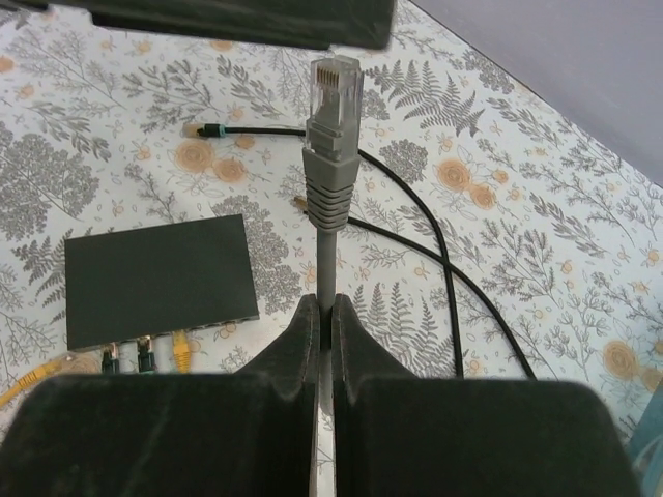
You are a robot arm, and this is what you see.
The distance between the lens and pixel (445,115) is 49.3 cm.
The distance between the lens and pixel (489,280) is 42.9 cm.
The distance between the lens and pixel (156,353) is 36.2 cm.
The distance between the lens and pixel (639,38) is 42.7 cm.
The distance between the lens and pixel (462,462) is 3.0 cm.
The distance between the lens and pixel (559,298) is 43.3 cm.
